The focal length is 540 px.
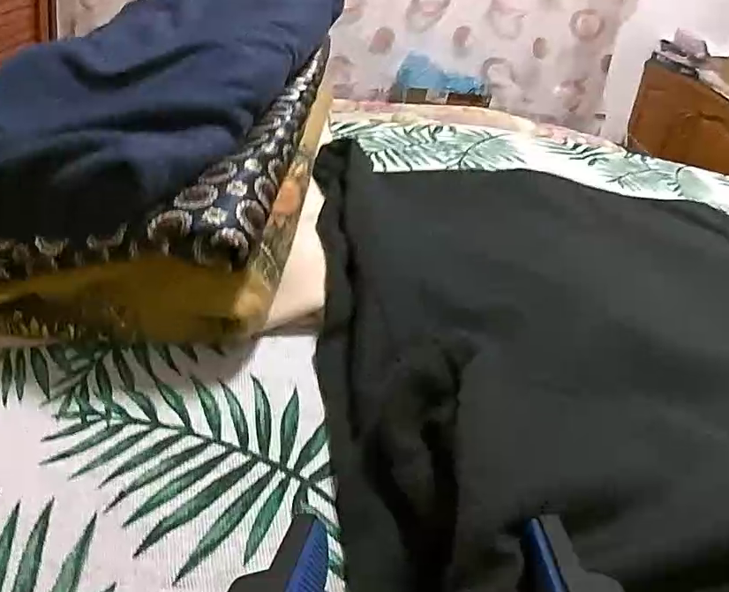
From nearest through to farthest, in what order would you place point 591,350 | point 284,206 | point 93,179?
1. point 93,179
2. point 591,350
3. point 284,206

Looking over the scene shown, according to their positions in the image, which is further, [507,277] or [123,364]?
[507,277]

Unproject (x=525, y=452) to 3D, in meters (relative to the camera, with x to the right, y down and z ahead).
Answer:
(0.045, 0.044, 0.145)

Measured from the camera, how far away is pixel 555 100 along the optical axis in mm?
2125

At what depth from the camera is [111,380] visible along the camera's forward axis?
0.19 metres

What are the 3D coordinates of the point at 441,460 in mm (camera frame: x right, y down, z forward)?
(21, 45, 145)

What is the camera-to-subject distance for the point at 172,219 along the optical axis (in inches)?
6.89

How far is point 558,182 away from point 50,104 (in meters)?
0.30

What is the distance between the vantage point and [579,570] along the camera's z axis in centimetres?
8.5

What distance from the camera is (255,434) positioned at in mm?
177

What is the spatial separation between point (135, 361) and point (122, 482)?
5.7cm

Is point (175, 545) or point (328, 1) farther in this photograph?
point (328, 1)

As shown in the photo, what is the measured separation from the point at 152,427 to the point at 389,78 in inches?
83.71

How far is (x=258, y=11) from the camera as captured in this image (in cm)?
28.8

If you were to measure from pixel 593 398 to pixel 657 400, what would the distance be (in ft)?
0.10

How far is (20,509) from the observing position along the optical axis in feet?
0.47

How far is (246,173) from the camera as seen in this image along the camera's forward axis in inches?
8.04

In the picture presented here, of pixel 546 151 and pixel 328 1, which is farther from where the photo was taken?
pixel 546 151

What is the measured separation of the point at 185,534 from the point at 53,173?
0.13 meters

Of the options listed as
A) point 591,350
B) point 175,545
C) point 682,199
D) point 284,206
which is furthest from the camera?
point 682,199

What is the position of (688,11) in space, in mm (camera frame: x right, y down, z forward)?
(1359, -1358, 1887)

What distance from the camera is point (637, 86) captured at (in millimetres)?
2115

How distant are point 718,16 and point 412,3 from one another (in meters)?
1.39
